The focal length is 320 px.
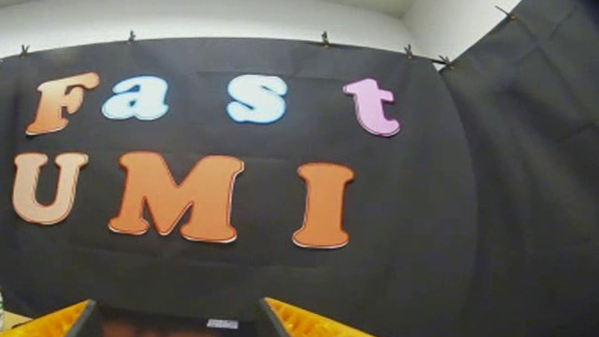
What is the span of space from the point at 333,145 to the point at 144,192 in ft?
1.95

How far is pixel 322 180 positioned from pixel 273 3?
1858 mm

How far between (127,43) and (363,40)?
1746 millimetres

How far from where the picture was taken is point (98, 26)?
5.297 feet

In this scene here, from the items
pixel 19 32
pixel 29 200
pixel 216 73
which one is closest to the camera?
pixel 29 200

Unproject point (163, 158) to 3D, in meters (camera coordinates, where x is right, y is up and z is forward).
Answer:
(-0.391, 0.038, 0.874)

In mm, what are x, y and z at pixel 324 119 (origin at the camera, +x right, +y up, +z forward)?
(88, 180, 1036)

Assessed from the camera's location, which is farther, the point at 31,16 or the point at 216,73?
the point at 31,16

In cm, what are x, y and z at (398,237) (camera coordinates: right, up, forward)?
(32.3, -23.2, 95.0)

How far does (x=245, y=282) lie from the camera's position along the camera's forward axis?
0.81 meters

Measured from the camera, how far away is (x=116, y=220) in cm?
78.3

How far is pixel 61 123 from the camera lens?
852 millimetres

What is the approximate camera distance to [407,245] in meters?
0.95

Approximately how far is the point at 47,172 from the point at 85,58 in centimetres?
54.5

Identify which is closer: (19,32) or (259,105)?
(259,105)

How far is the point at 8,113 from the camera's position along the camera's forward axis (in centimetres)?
81.6

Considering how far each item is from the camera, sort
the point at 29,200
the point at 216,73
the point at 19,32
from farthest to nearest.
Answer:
the point at 19,32 → the point at 216,73 → the point at 29,200

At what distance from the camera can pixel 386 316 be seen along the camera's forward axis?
864 mm

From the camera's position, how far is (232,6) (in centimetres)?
198.6

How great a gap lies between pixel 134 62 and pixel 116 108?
0.744ft

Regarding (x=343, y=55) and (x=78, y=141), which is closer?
(x=78, y=141)

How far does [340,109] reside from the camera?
3.500 feet

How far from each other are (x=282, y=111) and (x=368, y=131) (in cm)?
29.7
